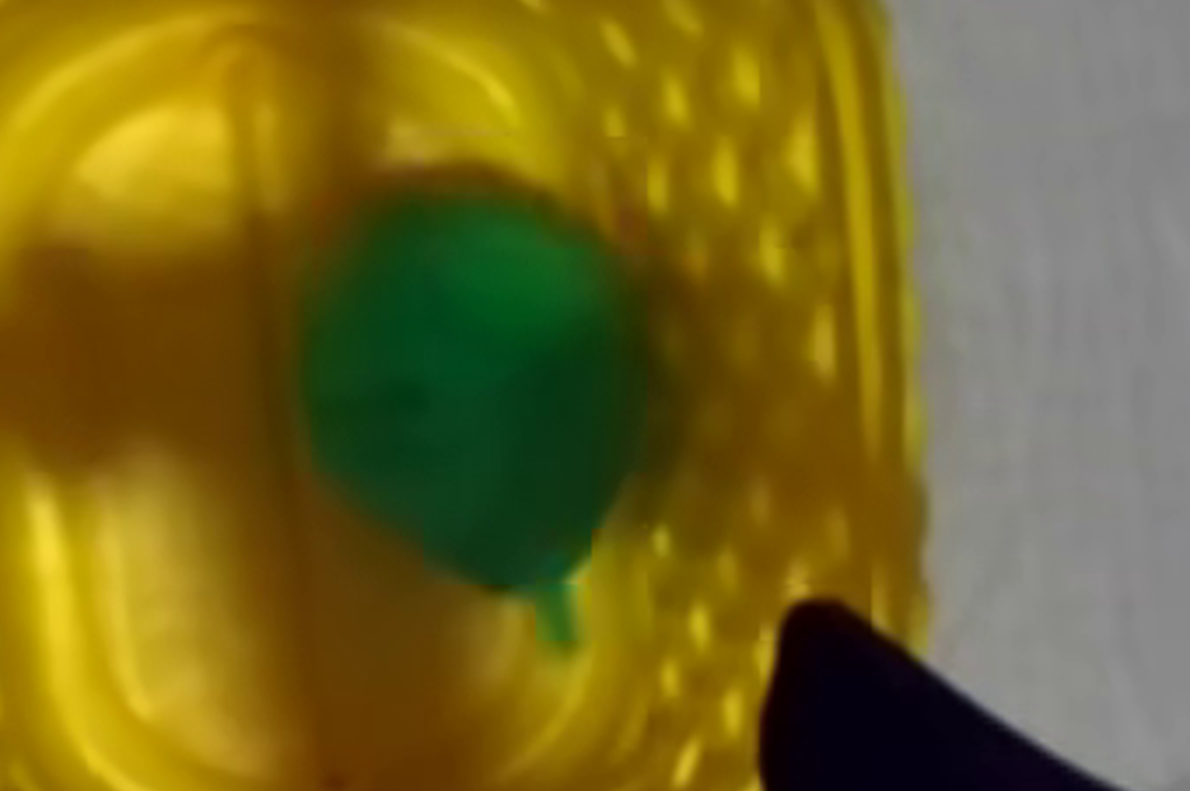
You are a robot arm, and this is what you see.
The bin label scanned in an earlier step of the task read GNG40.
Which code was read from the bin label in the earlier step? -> GNG40
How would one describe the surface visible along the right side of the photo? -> A plain grey surface
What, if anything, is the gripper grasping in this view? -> The gripper does not appear to be grasping anything.
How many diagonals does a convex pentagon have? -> A convex pentagon has five diagonals.
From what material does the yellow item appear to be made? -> It appears to be made of shiny, translucent plastic.
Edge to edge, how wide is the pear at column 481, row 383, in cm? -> 7.4 cm
